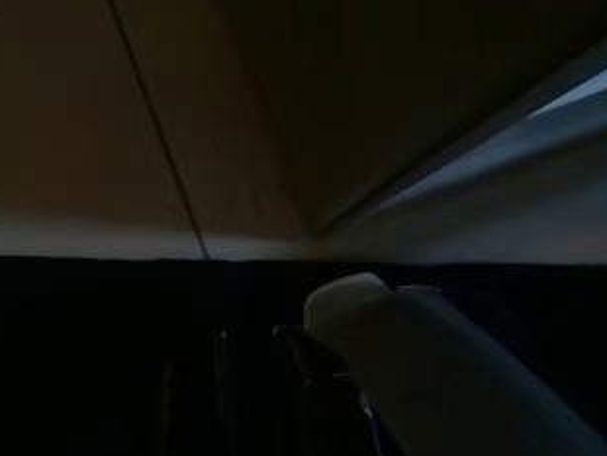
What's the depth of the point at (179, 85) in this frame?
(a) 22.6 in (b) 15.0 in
(a) 22.6 in
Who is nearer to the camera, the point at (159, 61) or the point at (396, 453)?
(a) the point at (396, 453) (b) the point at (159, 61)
(a) the point at (396, 453)
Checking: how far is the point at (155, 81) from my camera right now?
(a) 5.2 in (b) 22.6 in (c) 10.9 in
(b) 22.6 in
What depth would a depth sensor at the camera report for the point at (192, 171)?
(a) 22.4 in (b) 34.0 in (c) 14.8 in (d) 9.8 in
(a) 22.4 in
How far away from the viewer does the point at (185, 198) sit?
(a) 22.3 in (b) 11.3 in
(a) 22.3 in
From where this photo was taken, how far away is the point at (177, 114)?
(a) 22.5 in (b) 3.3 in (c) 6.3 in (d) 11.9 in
(a) 22.5 in
